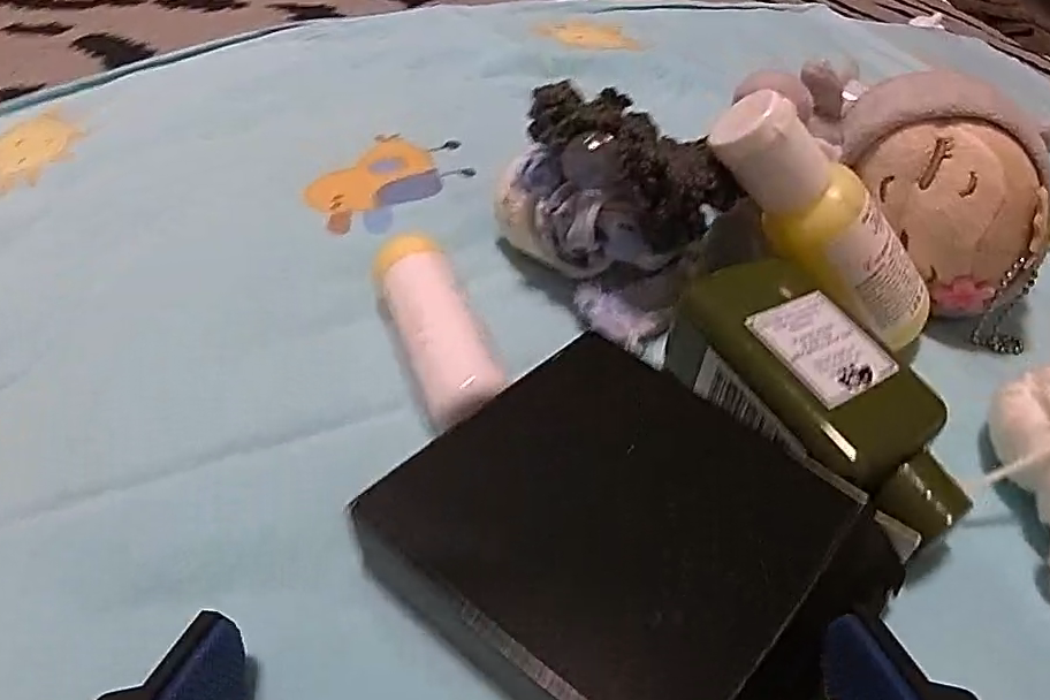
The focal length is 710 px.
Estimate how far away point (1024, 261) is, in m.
0.171
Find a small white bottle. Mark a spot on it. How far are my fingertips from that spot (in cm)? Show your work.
Where the fingertips would meet: pixel (536, 602), depth: about 13.1 cm
Small white bottle: pixel (455, 368), depth: about 15.2 cm
Forward = object depth - fingertip depth = 15.2 - 13.1 = 2.1 cm
Right of the fingertips: about -1.7 cm
Down from the fingertips: about -4.5 cm
Distance = sqrt(forward^2 + right^2 + down^2) = sqrt(2.1^2 + (-1.7)^2 + (-4.5)^2) = 5.2 cm
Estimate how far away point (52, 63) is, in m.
0.327
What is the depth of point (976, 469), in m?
0.160
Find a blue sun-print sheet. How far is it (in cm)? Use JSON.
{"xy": [65, 379], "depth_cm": 15.6}
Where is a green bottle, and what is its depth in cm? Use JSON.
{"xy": [755, 337], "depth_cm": 15.2}
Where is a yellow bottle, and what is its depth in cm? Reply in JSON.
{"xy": [820, 213], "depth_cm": 16.2}
